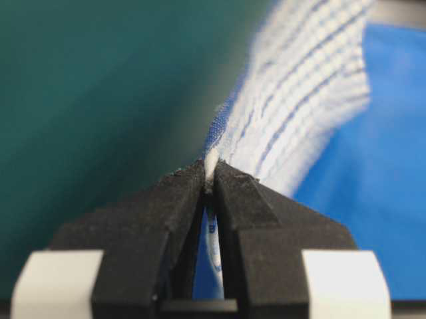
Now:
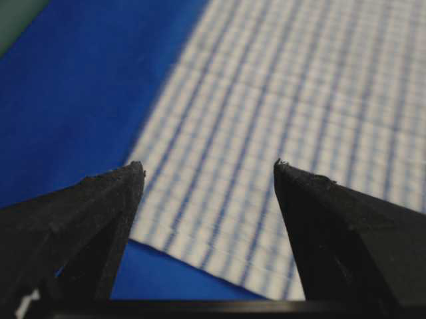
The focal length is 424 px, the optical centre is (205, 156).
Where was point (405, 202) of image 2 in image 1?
out of view
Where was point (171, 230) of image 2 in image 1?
out of view
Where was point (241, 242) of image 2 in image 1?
out of view
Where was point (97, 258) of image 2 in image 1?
on the gripper
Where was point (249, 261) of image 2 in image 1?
out of view
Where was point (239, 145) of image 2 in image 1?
out of view
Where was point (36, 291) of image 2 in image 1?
on the gripper
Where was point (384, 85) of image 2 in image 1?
out of view
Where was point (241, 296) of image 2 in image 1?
out of view
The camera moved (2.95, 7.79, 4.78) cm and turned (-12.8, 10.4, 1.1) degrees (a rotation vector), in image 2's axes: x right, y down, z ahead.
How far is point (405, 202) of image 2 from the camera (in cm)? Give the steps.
Match in image 1: out of view, so can't triangulate
Depth by eye ≈ 29.6 cm
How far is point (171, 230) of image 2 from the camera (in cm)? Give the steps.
Match in image 1: out of view, so can't triangulate
Depth by eye ≈ 28.8 cm
